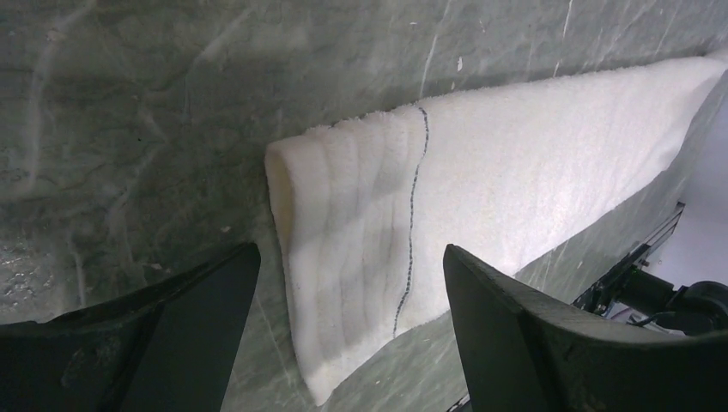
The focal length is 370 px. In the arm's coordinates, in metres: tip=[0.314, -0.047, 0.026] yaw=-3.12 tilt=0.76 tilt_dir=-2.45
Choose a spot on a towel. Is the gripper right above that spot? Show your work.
Towel: at (486, 169)
Where the gripper would land: (328, 236)
Error right in the image: about 0.115 m
Error up in the image: about 0.006 m
Image right, in the arm's axes = (cos(yaw), sin(yaw)) = (cos(-3.12), sin(-3.12)) = (-1.000, -0.022)
Image up, in the arm's axes = (-sin(yaw), cos(yaw)) = (0.022, -1.000)
Move = error right * image right + error up * image up = 0.115 * (-1.000, -0.022) + 0.006 * (0.022, -1.000) = (-0.115, -0.009) m
Target = tip + move = (0.314, -0.047) + (-0.115, -0.009) = (0.199, -0.056) m
Length of the move = sqrt((-0.115)^2 + (-0.009)^2) = 0.115 m
Lined up (within 0.02 m)? 0.115 >= 0.02, so no
